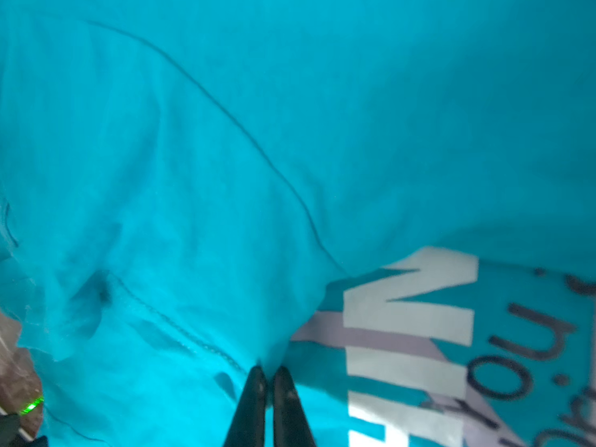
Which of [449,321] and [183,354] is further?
[183,354]

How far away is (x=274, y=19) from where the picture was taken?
6.3cm

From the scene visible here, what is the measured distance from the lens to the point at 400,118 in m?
0.06

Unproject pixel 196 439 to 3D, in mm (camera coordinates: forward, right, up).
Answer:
(129, -51, -101)

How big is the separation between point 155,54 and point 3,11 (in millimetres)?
76

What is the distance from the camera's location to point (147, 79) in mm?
75

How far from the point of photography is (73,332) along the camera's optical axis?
0.11 meters

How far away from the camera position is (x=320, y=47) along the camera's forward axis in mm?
63

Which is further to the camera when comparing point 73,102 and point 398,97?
point 73,102

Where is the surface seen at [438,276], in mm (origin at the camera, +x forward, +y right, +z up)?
(74, 35, -13)

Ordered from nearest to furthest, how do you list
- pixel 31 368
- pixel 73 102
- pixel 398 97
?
pixel 398 97
pixel 73 102
pixel 31 368

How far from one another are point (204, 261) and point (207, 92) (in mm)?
50

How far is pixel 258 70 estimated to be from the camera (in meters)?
0.07

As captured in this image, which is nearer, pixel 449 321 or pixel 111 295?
pixel 449 321

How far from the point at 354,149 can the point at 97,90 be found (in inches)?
3.36

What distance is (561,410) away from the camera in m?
0.07

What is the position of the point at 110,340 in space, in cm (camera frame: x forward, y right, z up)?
(12.9, -9.7, -5.7)

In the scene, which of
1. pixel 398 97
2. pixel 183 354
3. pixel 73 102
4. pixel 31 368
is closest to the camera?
pixel 398 97

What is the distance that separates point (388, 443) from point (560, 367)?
0.175ft

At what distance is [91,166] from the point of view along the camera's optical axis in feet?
0.28

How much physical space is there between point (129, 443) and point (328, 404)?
14.9 centimetres

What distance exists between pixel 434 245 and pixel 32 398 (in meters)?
0.33

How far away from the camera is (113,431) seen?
0.16 m
